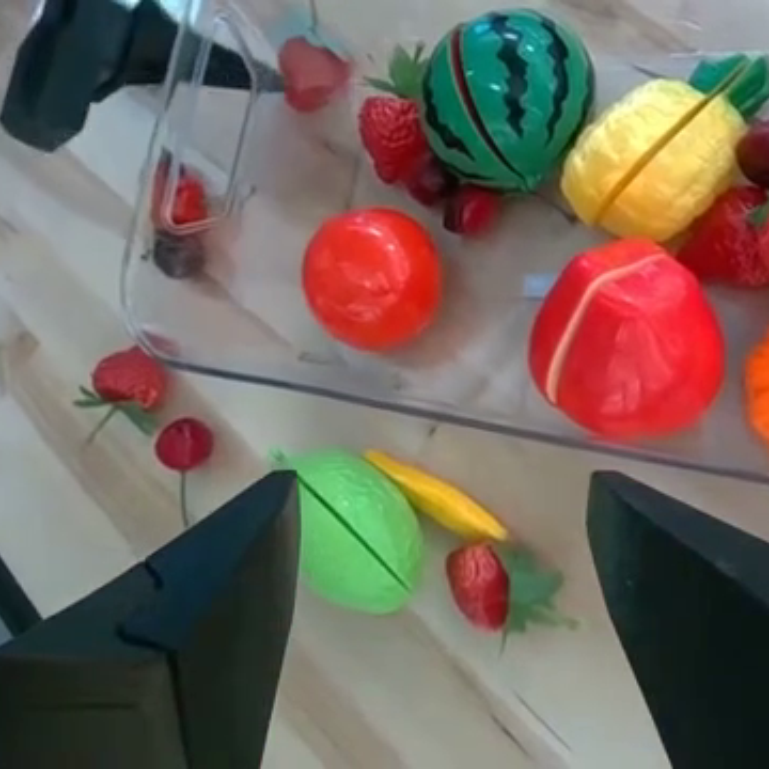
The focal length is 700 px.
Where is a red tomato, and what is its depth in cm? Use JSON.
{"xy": [372, 268], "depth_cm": 25.6}
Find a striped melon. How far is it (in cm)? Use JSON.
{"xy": [507, 103], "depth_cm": 24.1}
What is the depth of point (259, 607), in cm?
7.8
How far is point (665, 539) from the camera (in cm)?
8.6
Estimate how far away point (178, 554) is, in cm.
7.6
